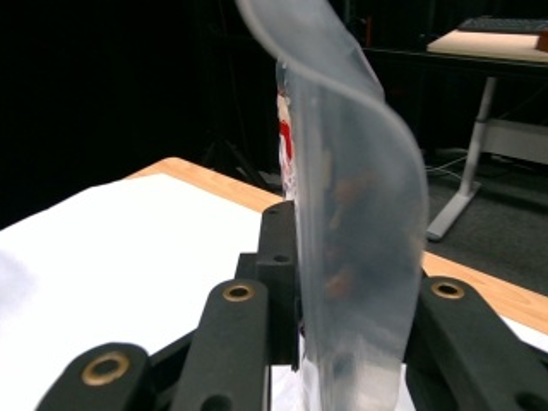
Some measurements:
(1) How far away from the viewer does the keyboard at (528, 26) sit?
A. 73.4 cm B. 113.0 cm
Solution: B. 113.0 cm
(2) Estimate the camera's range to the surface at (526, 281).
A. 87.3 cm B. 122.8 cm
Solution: B. 122.8 cm
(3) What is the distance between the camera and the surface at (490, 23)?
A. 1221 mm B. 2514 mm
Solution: A. 1221 mm
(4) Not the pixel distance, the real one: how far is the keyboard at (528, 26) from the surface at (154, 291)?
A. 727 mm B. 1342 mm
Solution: B. 1342 mm
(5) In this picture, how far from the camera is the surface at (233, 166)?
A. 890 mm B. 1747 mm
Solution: B. 1747 mm
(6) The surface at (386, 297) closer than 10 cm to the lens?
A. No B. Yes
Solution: B. Yes
